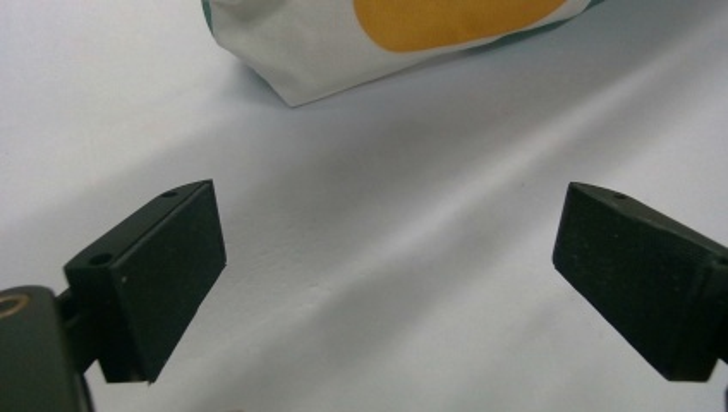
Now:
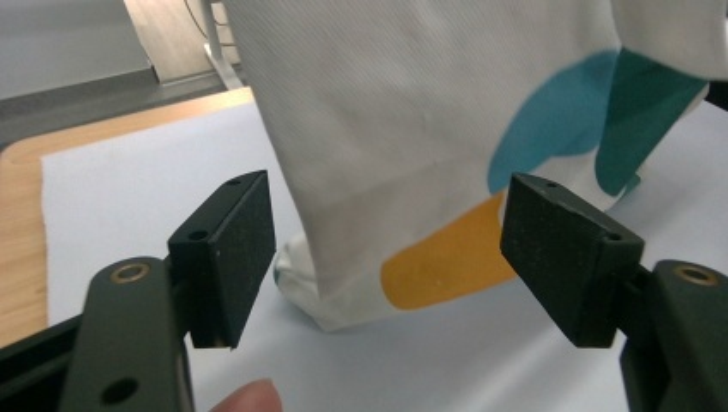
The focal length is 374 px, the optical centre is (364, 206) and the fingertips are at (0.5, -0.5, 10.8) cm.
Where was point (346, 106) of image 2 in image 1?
out of view
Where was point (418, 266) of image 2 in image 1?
out of view
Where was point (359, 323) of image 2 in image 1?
[336, 88]
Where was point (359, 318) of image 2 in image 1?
[332, 72]
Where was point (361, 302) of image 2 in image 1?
[331, 44]
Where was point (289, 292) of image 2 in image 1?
[231, 39]
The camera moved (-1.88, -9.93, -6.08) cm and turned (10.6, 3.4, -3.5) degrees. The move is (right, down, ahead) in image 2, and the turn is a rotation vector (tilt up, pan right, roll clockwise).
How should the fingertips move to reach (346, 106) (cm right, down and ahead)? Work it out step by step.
Same point in image 1: out of view, so can't triangulate
Depth ~ 12.3 cm
Right of the camera = (x - centre x) * depth / focal length = (346 - 364) * 12.3 / 374 = -0.6 cm
Down from the camera = (y - centre y) * depth / focal length = (106 - 206) * 12.3 / 374 = -3.3 cm
From the fingertips = (right, down, depth) - fingertips = (-0.6, -3.3, 12.3) - (0.5, -0.5, 10.8) = (-1.1, -2.8, 1.5) cm
Between the fingers? no
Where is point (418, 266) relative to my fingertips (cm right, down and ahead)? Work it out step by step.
Same point in image 1: out of view, so can't triangulate
Depth ~ 21.9 cm
Right of the camera = (x - centre x) * depth / focal length = (418 - 364) * 21.9 / 374 = 3.2 cm
Down from the camera = (y - centre y) * depth / focal length = (266 - 206) * 21.9 / 374 = 3.5 cm
From the fingertips = (right, down, depth) - fingertips = (3.2, 3.5, 21.9) - (0.5, -0.5, 10.8) = (2.7, 4.0, 11.1) cm
Between the fingers? no
